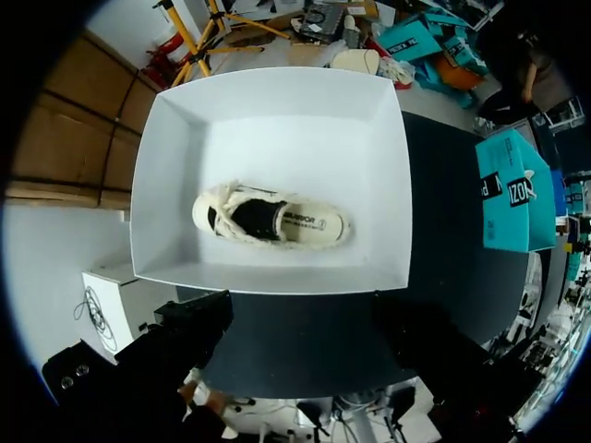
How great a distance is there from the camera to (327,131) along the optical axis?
0.341 m

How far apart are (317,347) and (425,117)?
579 millimetres

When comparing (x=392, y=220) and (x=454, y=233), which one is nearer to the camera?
(x=392, y=220)

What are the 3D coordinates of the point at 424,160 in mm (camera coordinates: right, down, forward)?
(268, -146, 346)

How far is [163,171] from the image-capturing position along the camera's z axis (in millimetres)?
271

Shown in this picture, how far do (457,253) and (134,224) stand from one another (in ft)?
2.078

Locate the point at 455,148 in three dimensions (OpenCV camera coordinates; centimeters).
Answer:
(39.0, -20.0, 34.8)

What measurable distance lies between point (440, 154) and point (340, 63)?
1051mm

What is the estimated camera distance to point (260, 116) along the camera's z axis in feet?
1.112

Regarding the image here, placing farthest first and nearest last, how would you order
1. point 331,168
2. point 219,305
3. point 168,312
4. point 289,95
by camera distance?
point 331,168
point 289,95
point 219,305
point 168,312

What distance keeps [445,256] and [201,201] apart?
0.502 meters

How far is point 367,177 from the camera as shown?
34.5 cm

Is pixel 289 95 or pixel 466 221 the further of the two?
pixel 466 221

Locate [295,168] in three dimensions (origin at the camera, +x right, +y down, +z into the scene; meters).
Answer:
(-0.010, -0.106, 0.342)

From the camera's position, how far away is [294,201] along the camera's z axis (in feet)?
0.927

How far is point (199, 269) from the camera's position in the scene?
29.1cm

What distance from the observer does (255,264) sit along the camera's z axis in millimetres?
344

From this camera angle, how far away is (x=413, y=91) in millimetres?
1094

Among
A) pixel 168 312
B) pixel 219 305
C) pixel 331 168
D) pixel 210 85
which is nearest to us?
pixel 168 312

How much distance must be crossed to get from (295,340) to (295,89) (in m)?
0.456

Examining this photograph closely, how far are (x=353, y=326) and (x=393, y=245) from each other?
0.665 ft

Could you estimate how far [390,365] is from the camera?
0.350 meters

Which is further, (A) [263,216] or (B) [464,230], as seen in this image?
(B) [464,230]
